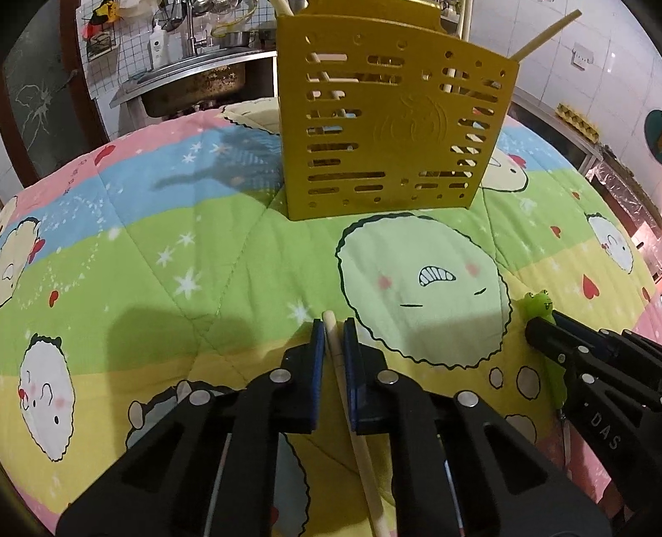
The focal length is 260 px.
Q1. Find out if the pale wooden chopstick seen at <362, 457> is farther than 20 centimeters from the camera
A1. no

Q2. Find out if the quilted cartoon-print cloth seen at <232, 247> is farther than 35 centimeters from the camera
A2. no

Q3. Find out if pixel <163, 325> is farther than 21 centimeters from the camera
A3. no

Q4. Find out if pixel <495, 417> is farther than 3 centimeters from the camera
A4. yes

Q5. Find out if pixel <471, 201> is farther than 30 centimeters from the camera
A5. no

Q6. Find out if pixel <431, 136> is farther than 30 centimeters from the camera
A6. no

